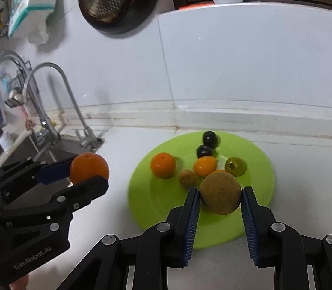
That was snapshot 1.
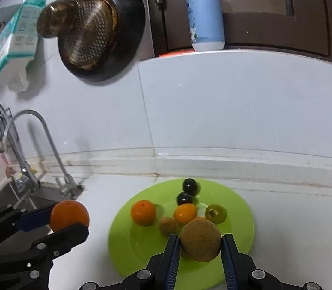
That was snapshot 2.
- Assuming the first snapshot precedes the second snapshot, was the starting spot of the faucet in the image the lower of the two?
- no
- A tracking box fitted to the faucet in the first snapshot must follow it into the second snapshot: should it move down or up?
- down
